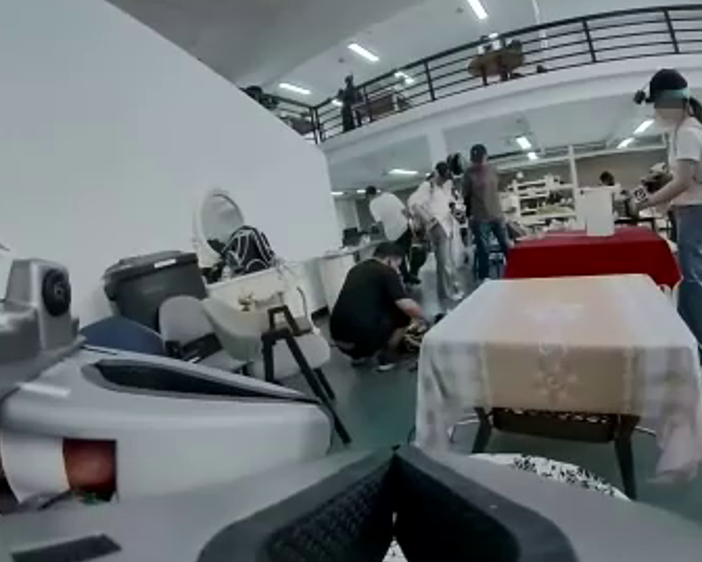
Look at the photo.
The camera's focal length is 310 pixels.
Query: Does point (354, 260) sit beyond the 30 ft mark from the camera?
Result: Nope
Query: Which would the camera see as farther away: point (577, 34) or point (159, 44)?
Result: Point (577, 34)
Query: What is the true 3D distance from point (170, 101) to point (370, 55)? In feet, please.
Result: Around 13.0 ft
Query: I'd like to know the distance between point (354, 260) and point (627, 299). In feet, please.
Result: Around 10.4 ft
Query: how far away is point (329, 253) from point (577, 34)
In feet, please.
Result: Around 15.5 ft
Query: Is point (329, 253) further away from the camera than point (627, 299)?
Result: Yep
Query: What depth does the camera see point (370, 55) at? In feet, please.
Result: Around 16.3 ft
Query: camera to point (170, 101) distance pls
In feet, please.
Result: Around 8.3 ft
